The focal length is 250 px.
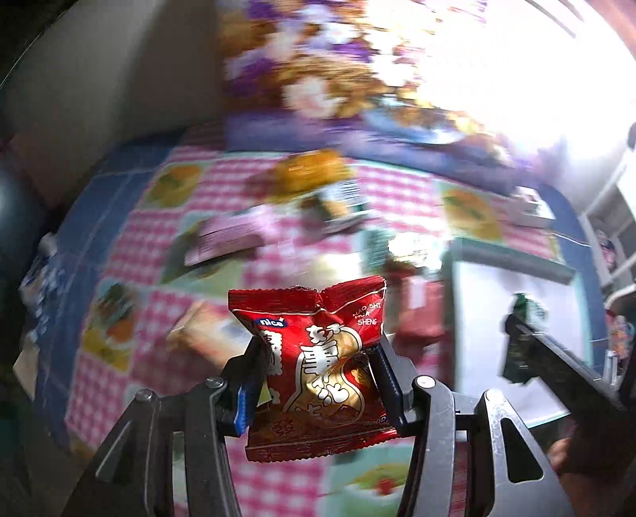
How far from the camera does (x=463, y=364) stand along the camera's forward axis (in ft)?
0.726

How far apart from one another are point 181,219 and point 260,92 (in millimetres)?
231

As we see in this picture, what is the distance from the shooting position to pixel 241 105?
314 mm

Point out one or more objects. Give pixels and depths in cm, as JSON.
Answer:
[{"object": "tray", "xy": [513, 267], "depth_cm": 27.1}, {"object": "pink packet", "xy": [227, 239], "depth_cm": 26.1}, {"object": "checked tablecloth", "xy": [131, 239], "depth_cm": 30.4}, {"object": "red snack packet", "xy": [318, 358], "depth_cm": 8.9}]

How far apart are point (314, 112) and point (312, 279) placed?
26.6 centimetres

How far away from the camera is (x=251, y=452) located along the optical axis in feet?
0.267

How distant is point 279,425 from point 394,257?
0.711ft

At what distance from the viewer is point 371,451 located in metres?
0.189

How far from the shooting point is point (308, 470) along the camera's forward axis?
0.593 ft

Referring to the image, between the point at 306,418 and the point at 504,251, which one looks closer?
the point at 306,418

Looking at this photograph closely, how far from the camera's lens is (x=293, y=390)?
3.40 inches

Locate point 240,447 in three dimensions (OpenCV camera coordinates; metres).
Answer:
(-0.077, 0.175, 0.190)

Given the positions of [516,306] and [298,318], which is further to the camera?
[516,306]

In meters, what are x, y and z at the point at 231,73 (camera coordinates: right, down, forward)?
(-0.134, -0.313, 0.270)

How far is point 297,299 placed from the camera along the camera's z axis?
102 mm

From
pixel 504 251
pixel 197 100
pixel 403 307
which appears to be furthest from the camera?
pixel 197 100

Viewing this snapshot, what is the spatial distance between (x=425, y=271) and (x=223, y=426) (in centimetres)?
25.6

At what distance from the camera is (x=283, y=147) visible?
1.209 ft
